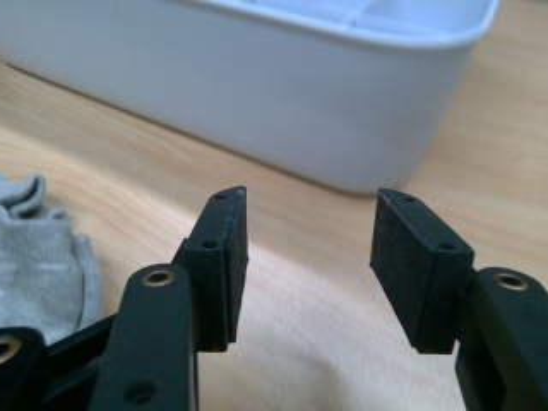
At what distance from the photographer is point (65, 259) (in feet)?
0.459

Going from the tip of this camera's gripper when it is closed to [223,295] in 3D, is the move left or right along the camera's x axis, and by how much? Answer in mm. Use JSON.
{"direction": "left", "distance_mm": 21}

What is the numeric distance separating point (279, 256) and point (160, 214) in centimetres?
5.9

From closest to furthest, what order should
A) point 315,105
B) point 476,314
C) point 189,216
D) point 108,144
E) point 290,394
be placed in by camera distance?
1. point 476,314
2. point 290,394
3. point 315,105
4. point 189,216
5. point 108,144

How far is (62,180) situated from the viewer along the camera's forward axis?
0.184 metres

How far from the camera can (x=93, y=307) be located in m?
0.132

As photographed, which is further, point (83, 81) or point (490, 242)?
point (83, 81)

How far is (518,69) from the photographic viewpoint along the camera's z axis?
27.6cm

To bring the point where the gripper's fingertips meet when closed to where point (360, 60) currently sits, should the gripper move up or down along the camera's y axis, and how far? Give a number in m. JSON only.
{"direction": "up", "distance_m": 0.056}

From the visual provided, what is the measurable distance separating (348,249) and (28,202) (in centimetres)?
13.7

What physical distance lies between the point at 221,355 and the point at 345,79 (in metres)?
0.107

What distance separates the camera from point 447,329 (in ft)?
0.245

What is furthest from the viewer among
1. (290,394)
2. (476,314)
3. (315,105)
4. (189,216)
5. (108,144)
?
(108,144)

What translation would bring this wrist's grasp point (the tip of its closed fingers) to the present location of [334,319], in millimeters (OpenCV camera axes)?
(12, 36, 26)

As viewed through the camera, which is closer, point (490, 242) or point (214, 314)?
point (214, 314)

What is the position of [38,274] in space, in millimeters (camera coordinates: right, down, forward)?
(-86, 25, 137)

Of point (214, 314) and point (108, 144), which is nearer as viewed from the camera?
point (214, 314)

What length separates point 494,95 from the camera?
0.249 meters

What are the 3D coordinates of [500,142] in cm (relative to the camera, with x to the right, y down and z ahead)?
(13.2, -3.6, 21.3)

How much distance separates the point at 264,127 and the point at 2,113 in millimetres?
164

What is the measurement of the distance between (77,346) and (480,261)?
15.2 cm

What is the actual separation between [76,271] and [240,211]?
0.268ft

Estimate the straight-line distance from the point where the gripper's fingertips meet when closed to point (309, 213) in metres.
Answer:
0.061

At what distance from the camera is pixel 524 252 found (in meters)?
0.160

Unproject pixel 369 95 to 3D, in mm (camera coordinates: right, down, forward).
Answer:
(35, -40, 135)

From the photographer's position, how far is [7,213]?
147 mm

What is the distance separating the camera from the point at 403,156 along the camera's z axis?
157 mm
